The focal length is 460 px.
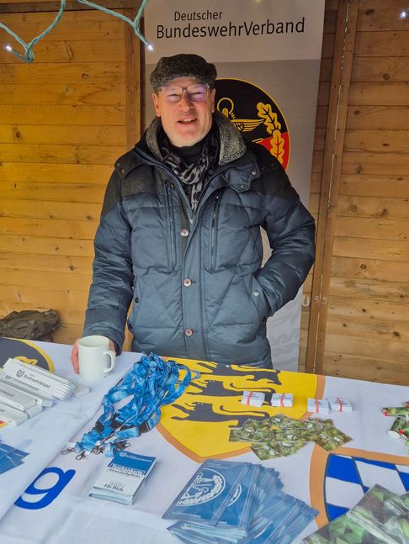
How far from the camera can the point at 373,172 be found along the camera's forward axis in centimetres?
242

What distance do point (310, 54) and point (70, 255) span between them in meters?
1.80

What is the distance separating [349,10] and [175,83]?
1398 mm

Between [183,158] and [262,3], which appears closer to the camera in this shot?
[183,158]

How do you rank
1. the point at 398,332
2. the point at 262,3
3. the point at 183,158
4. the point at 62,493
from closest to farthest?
the point at 62,493
the point at 183,158
the point at 262,3
the point at 398,332

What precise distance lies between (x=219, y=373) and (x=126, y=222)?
58 centimetres

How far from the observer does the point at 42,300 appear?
3.00 m

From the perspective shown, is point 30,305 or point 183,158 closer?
point 183,158

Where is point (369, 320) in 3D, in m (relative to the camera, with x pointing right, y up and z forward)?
(0.92, -0.27, 2.63)

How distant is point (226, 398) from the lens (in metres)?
1.02

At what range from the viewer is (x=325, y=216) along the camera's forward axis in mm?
2506

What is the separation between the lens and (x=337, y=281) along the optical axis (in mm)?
2604

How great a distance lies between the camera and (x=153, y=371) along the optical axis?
1078mm

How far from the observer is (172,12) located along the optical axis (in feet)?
7.43

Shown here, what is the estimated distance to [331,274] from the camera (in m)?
2.59

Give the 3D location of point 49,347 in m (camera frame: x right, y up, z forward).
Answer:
(-0.43, -0.21, 1.28)

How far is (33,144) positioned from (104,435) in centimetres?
233

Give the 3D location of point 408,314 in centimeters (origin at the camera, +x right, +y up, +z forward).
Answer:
(112, -23, 257)

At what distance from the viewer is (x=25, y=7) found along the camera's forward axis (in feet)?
8.29

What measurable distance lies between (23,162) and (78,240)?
60 centimetres

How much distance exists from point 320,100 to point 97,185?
53.3 inches

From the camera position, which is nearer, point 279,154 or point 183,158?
point 183,158

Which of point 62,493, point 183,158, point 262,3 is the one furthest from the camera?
point 262,3
